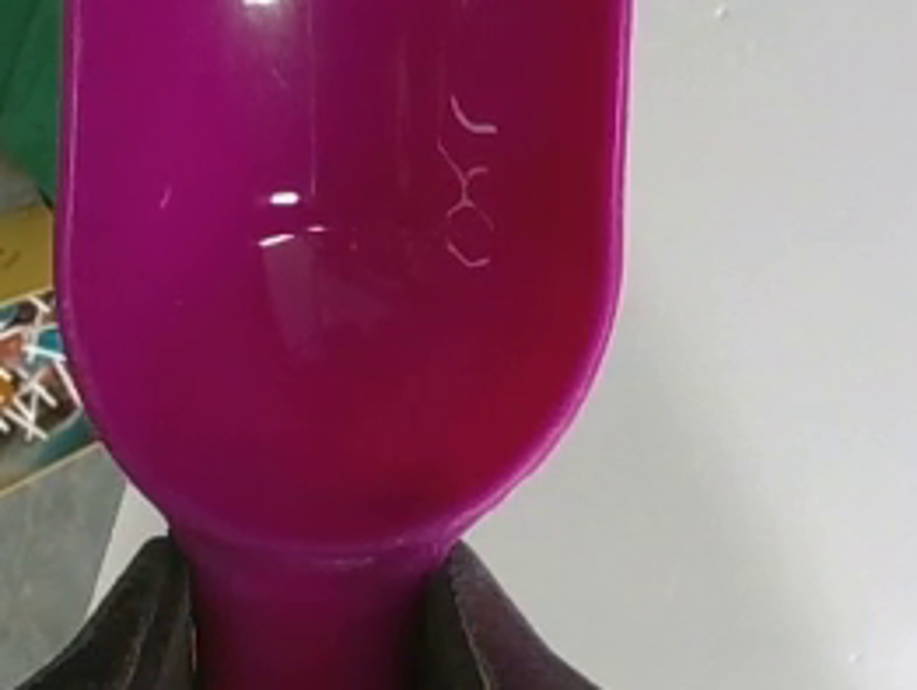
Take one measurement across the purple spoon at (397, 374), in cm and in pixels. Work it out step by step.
True size: about 4.8 cm
Opposite edges: (80, 364), (591, 381)
Size in the image = sqrt((591 - 80)^2 + (381 - 364)^2) = 511 px
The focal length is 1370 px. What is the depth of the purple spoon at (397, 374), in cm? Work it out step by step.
Depth = focal length * true size / size in the image = 1370 * 4.8 / 511 = 12.9 cm
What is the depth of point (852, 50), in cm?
54.7
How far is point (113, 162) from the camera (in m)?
0.129
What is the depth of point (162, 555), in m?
0.135
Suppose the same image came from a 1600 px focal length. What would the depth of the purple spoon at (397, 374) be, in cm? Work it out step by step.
Depth = focal length * true size / size in the image = 1600 * 4.8 / 511 = 15.0 cm
